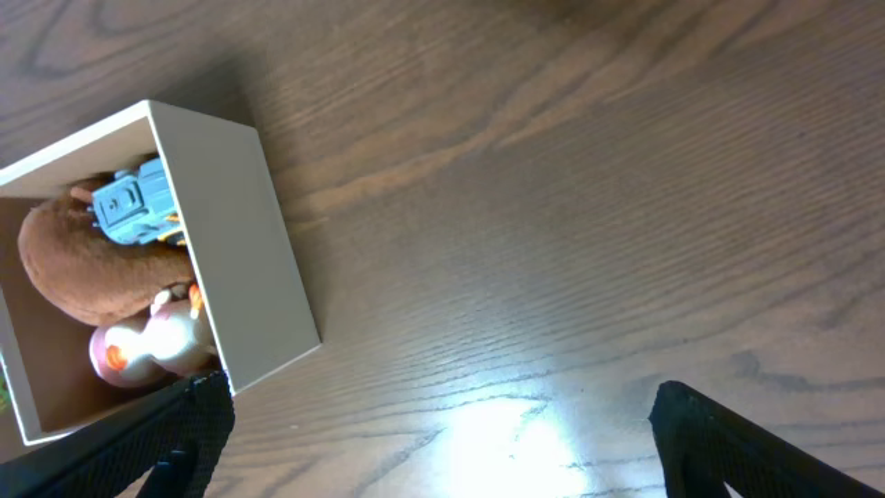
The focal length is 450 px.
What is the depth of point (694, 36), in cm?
28.0
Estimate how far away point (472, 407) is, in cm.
33.3
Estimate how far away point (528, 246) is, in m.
0.32
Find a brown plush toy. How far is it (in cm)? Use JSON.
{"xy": [100, 277], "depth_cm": 31.8}
